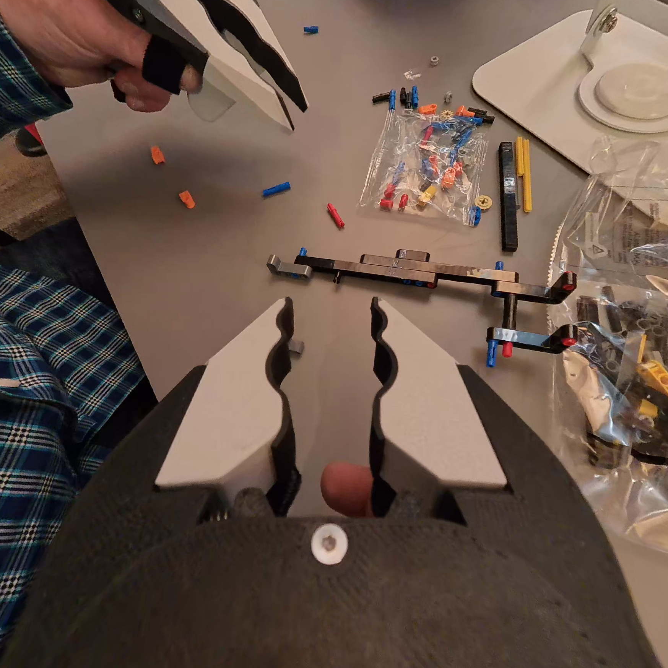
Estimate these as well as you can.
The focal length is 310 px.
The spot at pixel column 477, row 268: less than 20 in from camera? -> yes
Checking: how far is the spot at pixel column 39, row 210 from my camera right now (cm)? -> 128.7 cm or so.
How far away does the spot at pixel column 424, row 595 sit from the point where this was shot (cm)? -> I'd estimate 4.5 cm.
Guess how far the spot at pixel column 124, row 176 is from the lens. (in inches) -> I'd say 11.4 in.
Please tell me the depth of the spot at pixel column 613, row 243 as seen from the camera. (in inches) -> Its depth is about 8.3 in.
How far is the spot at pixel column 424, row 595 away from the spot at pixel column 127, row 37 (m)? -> 0.297 m
